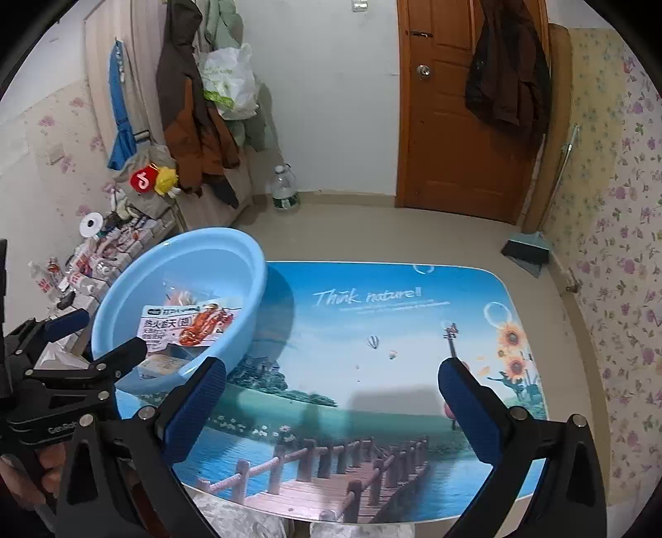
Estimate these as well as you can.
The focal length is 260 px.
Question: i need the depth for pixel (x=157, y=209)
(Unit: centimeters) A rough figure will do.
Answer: 84 centimeters.

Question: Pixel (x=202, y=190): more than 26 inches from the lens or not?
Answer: yes

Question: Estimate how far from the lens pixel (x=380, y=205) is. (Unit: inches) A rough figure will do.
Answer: Roughly 63 inches from the viewpoint.

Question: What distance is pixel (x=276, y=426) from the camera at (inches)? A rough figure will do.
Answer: Roughly 9 inches from the viewpoint.

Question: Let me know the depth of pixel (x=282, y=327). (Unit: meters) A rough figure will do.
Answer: It's 0.33 meters away.

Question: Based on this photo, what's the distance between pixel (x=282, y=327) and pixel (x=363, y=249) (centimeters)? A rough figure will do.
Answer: My estimate is 105 centimeters.

